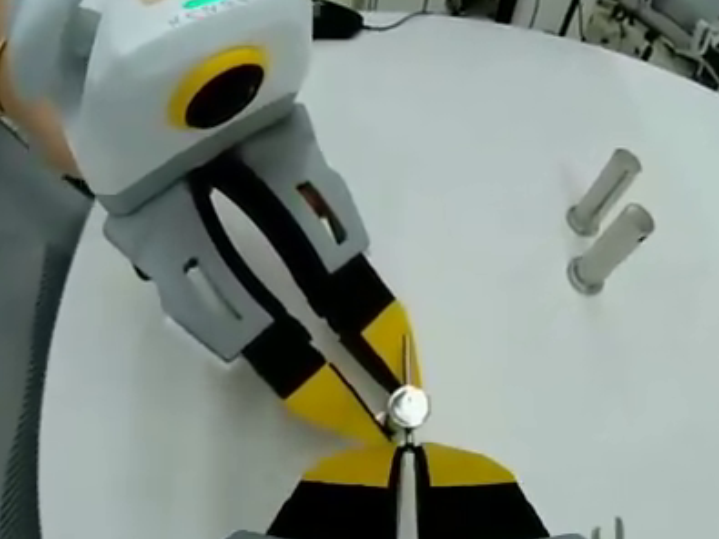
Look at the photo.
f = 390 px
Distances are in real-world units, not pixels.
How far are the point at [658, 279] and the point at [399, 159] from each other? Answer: About 201 mm.
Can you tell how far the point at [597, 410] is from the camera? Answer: About 168 mm.
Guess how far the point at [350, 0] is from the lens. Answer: About 2028 mm.
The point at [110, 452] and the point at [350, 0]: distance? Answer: About 2596 mm.
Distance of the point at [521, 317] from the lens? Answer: About 196 mm.
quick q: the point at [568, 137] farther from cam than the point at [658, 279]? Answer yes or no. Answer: Yes.
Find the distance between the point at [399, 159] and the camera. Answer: About 252 mm.
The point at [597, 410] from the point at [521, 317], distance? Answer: About 69 mm.
